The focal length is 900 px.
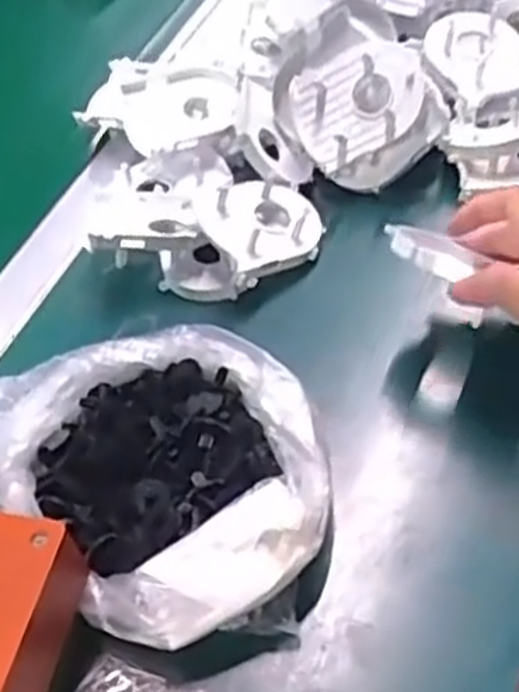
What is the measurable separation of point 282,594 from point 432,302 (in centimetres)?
22.3

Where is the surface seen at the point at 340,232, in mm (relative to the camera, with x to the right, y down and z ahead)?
(51, -70, 584)

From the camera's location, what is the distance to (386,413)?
507 mm

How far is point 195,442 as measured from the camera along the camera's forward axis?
464mm

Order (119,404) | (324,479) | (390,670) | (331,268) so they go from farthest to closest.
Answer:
(331,268), (119,404), (324,479), (390,670)

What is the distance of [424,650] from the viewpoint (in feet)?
1.323

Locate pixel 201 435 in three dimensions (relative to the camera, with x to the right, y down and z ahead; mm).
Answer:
(-30, 48, 464)

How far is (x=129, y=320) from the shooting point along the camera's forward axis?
583 mm

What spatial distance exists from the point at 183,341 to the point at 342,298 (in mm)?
108

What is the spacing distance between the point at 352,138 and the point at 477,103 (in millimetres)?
87

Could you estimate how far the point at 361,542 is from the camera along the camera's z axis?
17.22 inches

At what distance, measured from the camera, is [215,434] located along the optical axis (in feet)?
1.518

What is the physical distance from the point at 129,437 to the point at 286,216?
0.602 ft

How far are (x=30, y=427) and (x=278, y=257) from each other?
0.600 feet

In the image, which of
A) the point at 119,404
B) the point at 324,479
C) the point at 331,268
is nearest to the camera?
the point at 324,479

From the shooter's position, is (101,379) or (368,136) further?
(368,136)

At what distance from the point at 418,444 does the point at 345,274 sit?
0.128 m

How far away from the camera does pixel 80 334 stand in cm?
59.0

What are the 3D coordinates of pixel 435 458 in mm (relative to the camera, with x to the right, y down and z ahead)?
(93, 60, 475)

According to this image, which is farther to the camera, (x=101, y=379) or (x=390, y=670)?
(x=101, y=379)

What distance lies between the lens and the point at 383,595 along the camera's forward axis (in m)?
0.420

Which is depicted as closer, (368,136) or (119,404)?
(119,404)

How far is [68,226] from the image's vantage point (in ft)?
2.019
